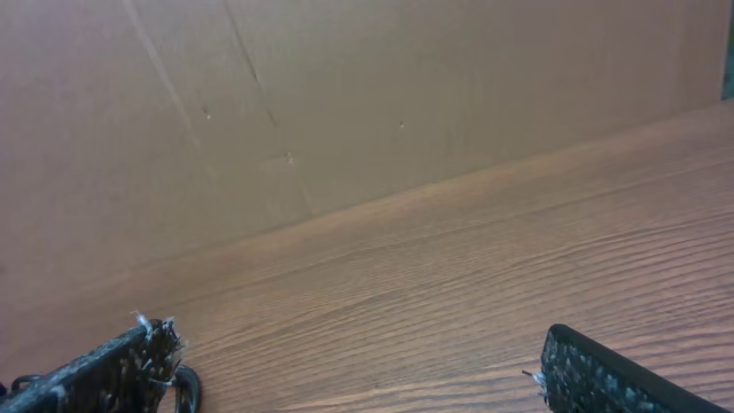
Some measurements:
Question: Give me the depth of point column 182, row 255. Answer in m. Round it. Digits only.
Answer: 0.70

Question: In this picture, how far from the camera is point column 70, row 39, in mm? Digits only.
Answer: 552

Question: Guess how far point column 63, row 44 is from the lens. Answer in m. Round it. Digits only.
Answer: 0.56

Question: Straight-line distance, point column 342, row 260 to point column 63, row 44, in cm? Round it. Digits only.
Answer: 53

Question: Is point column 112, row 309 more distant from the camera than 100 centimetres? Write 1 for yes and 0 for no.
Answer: 0

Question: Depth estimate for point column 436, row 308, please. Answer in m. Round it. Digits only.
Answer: 0.37

